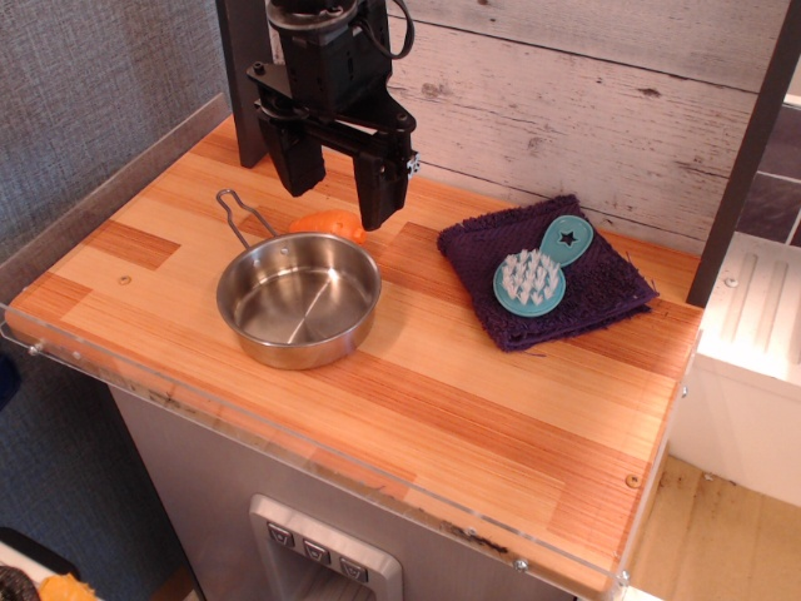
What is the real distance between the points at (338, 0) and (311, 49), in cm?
2.4
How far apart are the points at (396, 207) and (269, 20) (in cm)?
11.4
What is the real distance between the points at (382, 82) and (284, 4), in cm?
6.4
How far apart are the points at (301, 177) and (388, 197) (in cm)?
5.8
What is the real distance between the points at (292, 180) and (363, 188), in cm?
6.0
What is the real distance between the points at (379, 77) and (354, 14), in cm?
4.3
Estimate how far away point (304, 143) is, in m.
0.41
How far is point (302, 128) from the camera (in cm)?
38.7
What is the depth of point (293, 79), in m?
0.35
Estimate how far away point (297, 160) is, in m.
0.41
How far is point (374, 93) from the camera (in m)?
0.36
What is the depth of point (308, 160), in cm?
41.6
